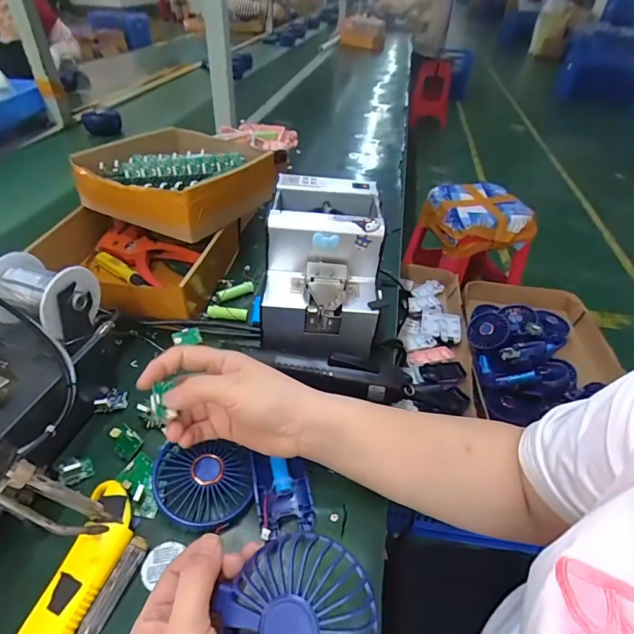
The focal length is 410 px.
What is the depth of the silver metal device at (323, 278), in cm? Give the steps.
Opposite edges: (329, 177), (314, 357)
Actual size ≈ 21.2 cm
Apparent size = √((329 - 314)² + (357 - 177)²) = 181 px
Distance from the camera = focal length × actual size / apparent size = 410 × 21.2 / 181 = 48.0 cm
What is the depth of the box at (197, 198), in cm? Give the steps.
Opposite edges: (71, 155), (262, 205)
Actual size ≈ 28.1 cm
Apparent size = √((262 - 71)² + (205 - 155)²) = 197 px
Distance from the camera = focal length × actual size / apparent size = 410 × 28.1 / 197 = 58.5 cm
